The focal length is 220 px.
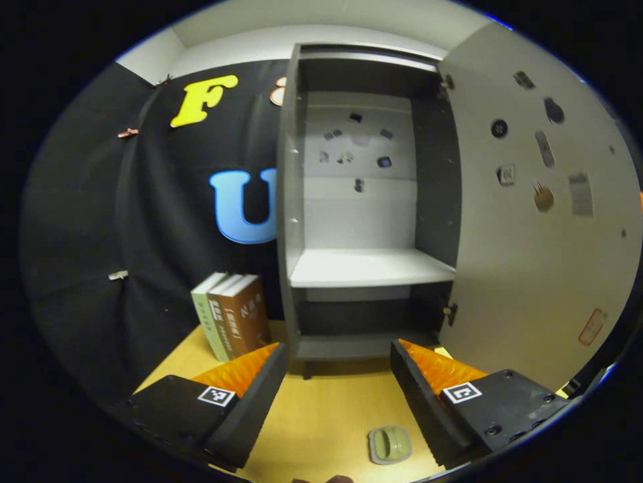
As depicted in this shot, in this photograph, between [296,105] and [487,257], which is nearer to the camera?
[487,257]

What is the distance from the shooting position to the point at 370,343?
453mm

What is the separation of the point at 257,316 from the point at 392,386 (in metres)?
0.438

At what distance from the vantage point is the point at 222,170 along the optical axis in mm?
745

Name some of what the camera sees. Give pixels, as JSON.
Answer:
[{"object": "wooden table", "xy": [323, 409]}, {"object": "grey cabinet", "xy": [290, 201]}]

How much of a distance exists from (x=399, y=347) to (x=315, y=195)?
22.64 inches

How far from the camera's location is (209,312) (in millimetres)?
467

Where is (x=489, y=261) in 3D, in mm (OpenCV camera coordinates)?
(282, 38, 277)

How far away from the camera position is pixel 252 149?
749 mm

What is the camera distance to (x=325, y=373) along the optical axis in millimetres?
481

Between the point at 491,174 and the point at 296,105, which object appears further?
the point at 296,105

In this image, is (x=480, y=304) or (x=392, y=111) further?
(x=392, y=111)

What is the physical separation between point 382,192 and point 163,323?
1.151m

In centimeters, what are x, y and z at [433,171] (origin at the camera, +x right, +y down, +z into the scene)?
(30.6, -22.3, 50.7)

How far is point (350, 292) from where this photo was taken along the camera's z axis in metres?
0.677

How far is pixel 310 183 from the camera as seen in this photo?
0.635 m

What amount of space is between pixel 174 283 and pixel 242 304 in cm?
52.8

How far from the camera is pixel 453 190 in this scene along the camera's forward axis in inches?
16.20
